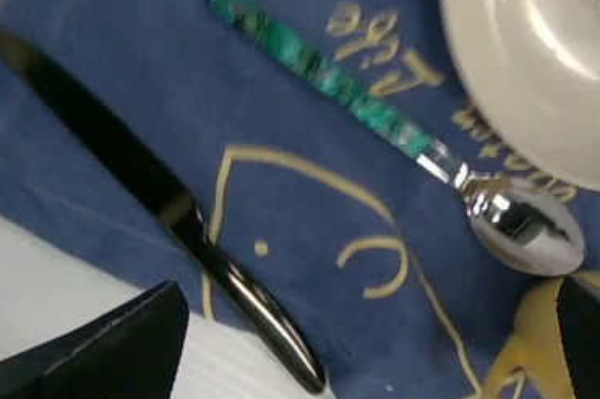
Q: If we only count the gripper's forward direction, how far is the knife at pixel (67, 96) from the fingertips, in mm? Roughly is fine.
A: 126 mm
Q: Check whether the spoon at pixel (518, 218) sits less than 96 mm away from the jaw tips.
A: no
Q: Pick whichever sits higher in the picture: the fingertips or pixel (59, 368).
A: the fingertips
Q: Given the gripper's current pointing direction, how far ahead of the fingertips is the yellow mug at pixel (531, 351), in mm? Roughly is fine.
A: 59 mm
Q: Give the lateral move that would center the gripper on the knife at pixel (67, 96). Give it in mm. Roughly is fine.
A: left: 128 mm
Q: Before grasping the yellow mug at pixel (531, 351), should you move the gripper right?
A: yes
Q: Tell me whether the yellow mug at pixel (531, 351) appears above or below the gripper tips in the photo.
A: below
